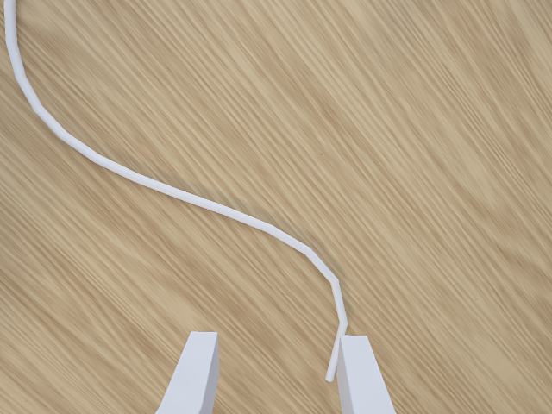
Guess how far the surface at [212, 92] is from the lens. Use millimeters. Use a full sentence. In this image, the depth of the surface at [212, 92] is roughly 174 mm.
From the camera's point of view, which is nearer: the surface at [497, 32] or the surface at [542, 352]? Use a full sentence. Between the surface at [497, 32] and the surface at [542, 352], the one more in the foreground is the surface at [497, 32].
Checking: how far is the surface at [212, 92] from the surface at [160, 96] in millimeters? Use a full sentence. Measured in 3D, the distance from the surface at [212, 92] to the surface at [160, 96] is 21 mm.
